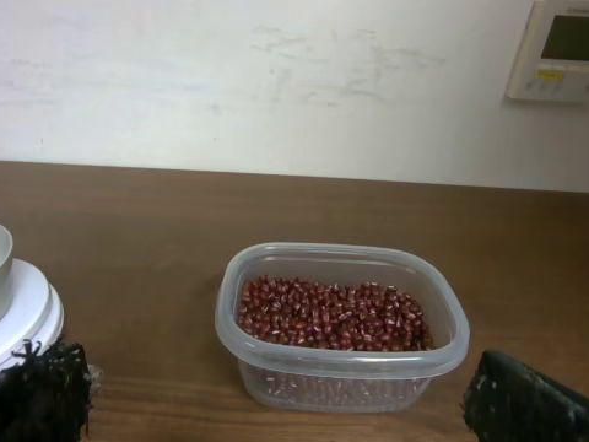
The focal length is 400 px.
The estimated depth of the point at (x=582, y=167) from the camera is 64 cm.
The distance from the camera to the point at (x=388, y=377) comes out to 22 cm.
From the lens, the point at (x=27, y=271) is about 32 cm away.
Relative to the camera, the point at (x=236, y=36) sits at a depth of 53 cm.
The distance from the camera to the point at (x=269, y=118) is 59 cm.
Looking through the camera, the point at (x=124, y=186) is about 56 cm away.
